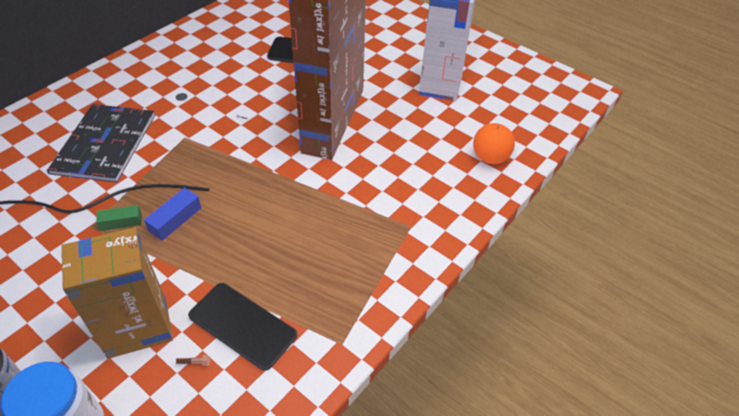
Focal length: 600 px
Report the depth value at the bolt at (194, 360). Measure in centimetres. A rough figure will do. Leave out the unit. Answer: 76
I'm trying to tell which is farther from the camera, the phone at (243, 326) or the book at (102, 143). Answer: book
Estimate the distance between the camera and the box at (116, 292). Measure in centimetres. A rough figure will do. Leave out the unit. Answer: 68
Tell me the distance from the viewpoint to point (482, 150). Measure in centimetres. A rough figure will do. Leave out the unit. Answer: 99
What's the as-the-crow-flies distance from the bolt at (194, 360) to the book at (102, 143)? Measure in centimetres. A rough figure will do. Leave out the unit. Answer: 46
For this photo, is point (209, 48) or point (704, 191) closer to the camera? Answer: point (209, 48)
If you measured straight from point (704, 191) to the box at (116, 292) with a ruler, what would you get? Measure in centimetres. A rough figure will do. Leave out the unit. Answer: 202
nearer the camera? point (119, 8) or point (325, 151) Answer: point (325, 151)
